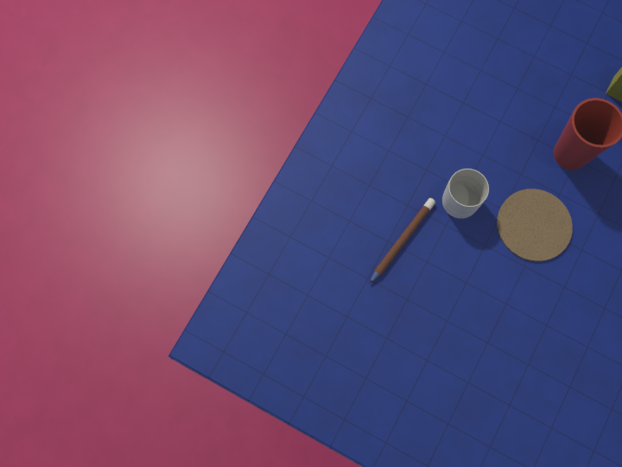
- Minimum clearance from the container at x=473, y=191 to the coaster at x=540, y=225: 28 mm
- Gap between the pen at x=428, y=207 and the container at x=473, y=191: 10 mm
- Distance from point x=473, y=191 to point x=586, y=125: 171 mm
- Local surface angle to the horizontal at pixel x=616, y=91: 90 degrees
